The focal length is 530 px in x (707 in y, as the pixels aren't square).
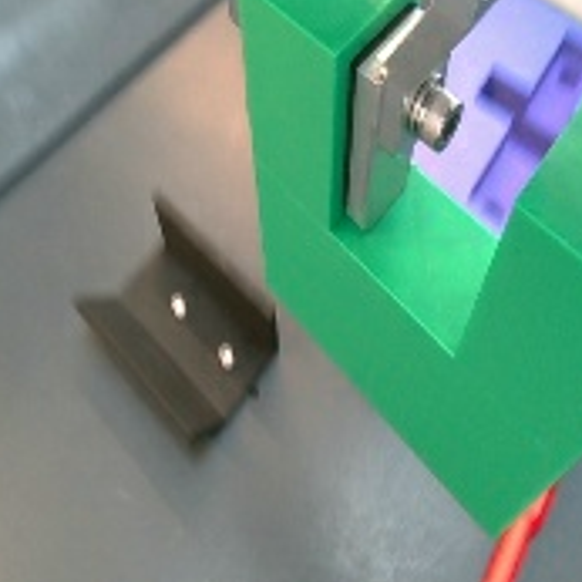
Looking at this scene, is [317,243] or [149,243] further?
[149,243]

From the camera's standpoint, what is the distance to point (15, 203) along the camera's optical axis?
46.2 cm

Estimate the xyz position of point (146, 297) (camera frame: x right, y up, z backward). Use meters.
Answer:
(-0.113, -0.004, -0.413)

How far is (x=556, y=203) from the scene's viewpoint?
0.297 feet

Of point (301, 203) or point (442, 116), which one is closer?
point (442, 116)

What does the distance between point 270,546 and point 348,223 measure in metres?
0.244

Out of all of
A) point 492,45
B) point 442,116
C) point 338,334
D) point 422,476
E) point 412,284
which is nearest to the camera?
point 442,116

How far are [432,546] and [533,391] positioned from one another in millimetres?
254

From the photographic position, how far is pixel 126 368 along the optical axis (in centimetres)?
39.7

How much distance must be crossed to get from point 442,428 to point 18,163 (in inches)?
17.60

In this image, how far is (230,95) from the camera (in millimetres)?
508

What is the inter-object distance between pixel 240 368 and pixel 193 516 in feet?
0.270

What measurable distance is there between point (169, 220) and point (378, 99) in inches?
12.05

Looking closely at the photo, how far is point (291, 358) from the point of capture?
15.64 inches

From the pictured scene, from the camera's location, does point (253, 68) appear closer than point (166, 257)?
Yes

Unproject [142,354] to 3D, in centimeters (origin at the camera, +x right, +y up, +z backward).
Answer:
(-10.4, -3.3, -37.2)

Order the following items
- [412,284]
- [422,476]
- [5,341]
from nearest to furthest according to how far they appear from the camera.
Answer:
[412,284]
[422,476]
[5,341]

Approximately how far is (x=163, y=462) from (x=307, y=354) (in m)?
0.118

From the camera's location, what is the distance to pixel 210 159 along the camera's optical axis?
0.477 meters

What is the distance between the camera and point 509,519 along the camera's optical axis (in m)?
0.156

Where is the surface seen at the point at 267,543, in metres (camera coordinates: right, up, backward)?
(-0.015, -0.122, -0.346)

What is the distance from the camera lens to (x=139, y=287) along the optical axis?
1.366 ft

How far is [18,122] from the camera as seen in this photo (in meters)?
0.470
